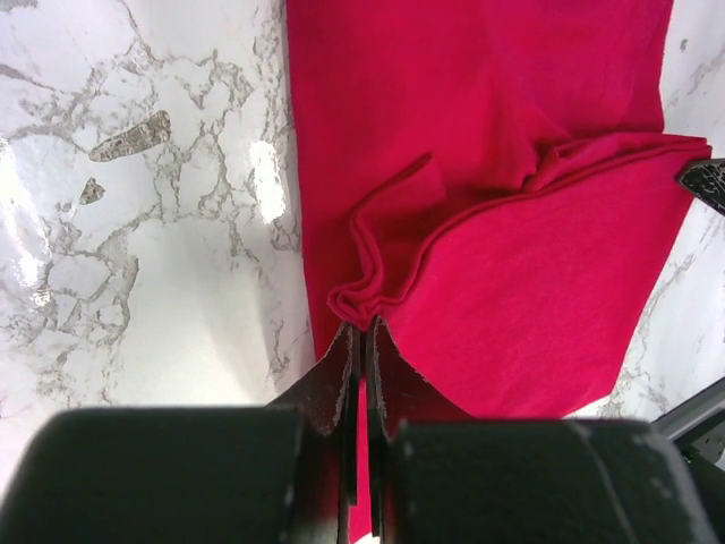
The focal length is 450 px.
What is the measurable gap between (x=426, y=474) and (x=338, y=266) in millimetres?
148

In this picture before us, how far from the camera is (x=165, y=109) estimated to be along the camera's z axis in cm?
14.1

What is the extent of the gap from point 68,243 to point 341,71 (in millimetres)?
106

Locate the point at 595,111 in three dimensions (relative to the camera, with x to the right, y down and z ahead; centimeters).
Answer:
(11.1, -7.9, 21.5)

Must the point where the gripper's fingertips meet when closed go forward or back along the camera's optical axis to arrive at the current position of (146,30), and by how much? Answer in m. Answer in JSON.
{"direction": "back", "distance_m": 0.018}

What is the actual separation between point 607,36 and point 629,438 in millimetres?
234

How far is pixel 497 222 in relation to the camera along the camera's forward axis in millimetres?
205

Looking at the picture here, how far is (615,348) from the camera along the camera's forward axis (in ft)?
0.97

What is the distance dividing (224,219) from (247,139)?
2.9cm

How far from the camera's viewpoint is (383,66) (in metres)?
0.16

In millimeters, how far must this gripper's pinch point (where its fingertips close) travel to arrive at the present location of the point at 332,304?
15

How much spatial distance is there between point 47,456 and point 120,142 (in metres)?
0.13

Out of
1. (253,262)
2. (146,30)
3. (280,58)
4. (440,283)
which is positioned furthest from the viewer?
(440,283)

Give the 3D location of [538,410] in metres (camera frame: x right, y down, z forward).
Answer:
(0.108, 0.087, 0.281)

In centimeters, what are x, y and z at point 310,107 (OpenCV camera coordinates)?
(-2.1, -5.9, 15.7)

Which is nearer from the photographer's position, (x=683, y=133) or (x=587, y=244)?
(x=587, y=244)

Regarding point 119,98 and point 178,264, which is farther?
point 178,264

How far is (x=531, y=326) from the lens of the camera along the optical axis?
247mm

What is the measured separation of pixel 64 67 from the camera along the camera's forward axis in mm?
125

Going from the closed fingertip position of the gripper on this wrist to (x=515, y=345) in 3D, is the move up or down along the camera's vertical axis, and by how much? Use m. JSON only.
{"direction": "down", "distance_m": 0.021}

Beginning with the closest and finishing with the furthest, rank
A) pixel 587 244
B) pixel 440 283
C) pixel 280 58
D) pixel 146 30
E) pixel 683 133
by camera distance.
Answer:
1. pixel 146 30
2. pixel 280 58
3. pixel 440 283
4. pixel 587 244
5. pixel 683 133

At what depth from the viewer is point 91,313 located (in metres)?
0.15

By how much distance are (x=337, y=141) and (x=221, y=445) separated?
0.14 m

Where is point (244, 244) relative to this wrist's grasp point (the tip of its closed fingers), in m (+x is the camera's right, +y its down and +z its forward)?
(-0.045, -0.030, 0.018)

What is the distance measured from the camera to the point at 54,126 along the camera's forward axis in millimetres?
129

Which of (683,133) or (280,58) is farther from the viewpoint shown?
(683,133)

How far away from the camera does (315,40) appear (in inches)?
5.85
